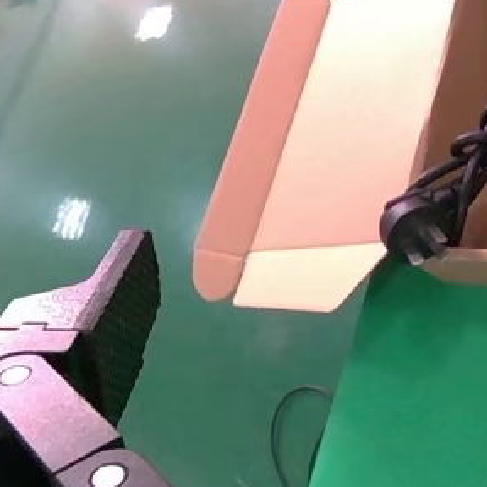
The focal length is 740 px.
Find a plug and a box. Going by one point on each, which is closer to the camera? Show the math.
Plug: at (413, 217), depth ≈ 35.6 cm
Box: at (408, 34), depth ≈ 49.8 cm
Comparison: 35.6 < 49.8
Closer: plug
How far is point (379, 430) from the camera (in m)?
0.432
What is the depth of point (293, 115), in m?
0.571
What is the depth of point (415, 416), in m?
0.422
